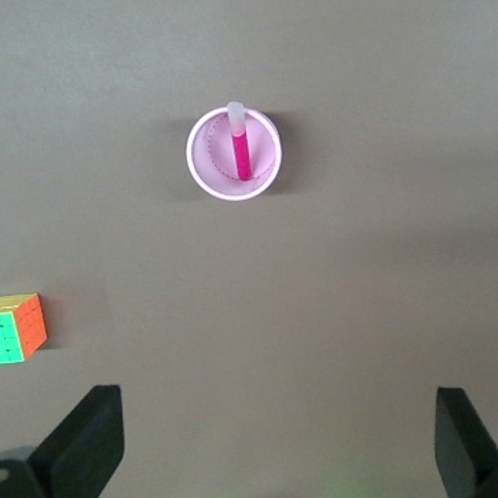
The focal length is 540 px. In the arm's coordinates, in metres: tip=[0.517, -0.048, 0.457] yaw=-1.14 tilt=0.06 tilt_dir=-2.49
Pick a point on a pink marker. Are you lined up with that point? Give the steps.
Pink marker: at (234, 109)
Spot straight below the gripper: (299, 213)
Offset right in the picture: about -0.054 m
Offset up in the picture: about 0.113 m
Picture right, in the arm's axes = (cos(yaw), sin(yaw)) = (cos(-1.14), sin(-1.14)) = (0.418, -0.909)
Picture up, in the arm's axes = (-sin(yaw), cos(yaw)) = (0.909, 0.418)
Move = offset right * picture right + offset up * picture up = -0.054 * (0.418, -0.909) + 0.113 * (0.909, 0.418) = (0.080, 0.096) m
Target = tip + move = (0.517, -0.048) + (0.080, 0.096) = (0.597, 0.048) m
Distance to move = sqrt(0.080^2 + 0.096^2) = 0.125 m
Lined up (within 0.02 m)? 0.125 >= 0.02, so no
